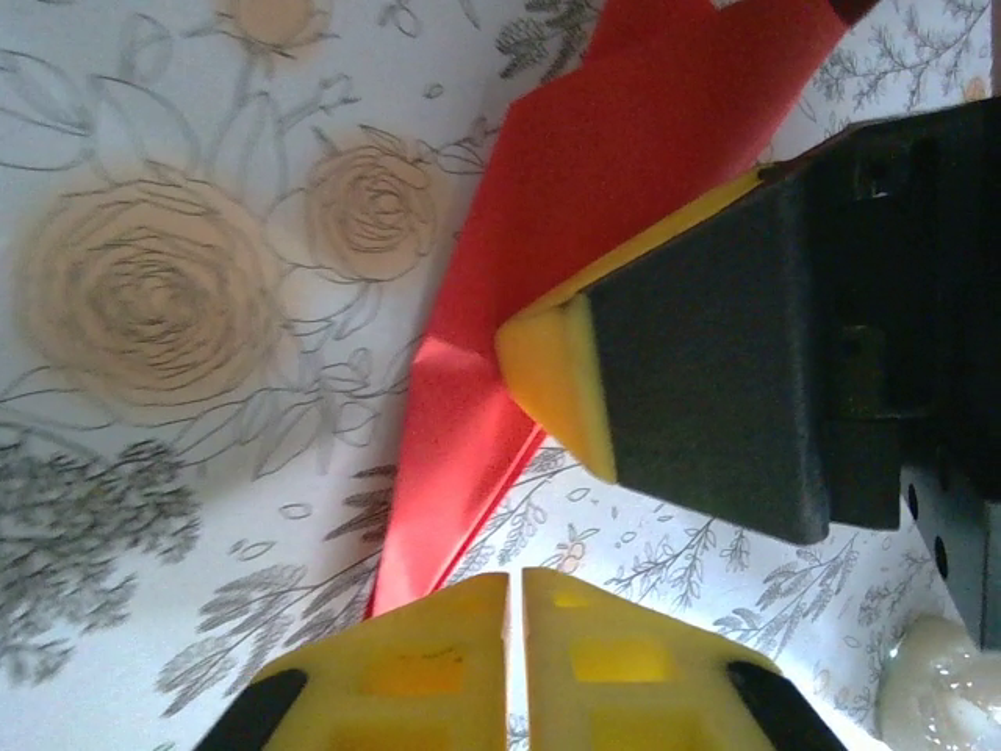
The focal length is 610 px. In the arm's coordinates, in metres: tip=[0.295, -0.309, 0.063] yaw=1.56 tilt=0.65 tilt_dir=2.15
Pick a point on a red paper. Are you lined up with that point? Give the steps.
Red paper: pixel (685, 85)
Going straight down, the gripper lands at: (416, 527)
Error right in the picture ~ 0.072 m
Error up in the picture ~ 0.099 m
Picture right, in the arm's axes = (cos(yaw), sin(yaw)) = (cos(1.56), sin(1.56)) = (0.011, 1.000)
Picture up, in the arm's axes = (-sin(yaw), cos(yaw)) = (-1.000, 0.011)
Move = error right * picture right + error up * picture up = 0.072 * (0.011, 1.000) + 0.099 * (-1.000, 0.011) = (-0.098, 0.073) m
New position = tip + move = (0.295, -0.309) + (-0.098, 0.073) = (0.197, -0.236) m
Length of the move = sqrt((-0.098)**2 + 0.073**2) = 0.122 m
Lined up (within 0.02 m)? 0.122 >= 0.02, so no
